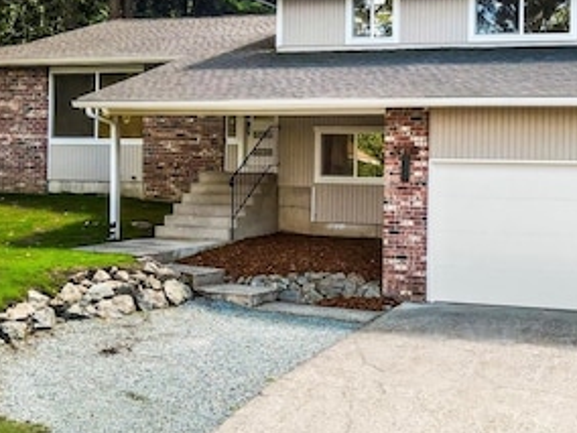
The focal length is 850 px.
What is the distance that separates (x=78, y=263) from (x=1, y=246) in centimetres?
180

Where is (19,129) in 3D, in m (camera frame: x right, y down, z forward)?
(-5.70, -1.85, 19.39)

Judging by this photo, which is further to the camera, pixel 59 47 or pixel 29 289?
pixel 59 47

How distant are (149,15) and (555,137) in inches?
923

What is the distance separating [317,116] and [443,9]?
121 inches

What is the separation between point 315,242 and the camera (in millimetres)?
14724

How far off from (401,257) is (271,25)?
9291 mm

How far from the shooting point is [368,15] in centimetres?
1477

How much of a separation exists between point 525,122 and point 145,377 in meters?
5.63

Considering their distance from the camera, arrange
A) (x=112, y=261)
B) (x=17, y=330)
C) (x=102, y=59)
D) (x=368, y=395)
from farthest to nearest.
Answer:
(x=102, y=59)
(x=112, y=261)
(x=17, y=330)
(x=368, y=395)

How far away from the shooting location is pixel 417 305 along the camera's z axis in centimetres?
1072

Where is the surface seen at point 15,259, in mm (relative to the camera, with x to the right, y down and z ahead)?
(-3521, 579, 11684)

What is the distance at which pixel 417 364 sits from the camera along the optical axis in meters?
7.87

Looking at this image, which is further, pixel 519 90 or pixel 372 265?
pixel 372 265

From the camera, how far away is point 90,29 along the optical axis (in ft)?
69.0

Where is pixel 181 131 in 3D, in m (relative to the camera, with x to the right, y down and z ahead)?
(-2.07, -1.69, 17.53)

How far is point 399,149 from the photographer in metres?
11.1

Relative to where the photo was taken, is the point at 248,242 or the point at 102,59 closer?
the point at 248,242

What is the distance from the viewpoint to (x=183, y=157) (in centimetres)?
1759

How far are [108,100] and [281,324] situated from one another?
5.23 metres

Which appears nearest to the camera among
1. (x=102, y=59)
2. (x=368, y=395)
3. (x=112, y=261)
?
(x=368, y=395)

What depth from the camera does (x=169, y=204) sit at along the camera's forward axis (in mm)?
17806

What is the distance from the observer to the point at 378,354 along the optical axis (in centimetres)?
827
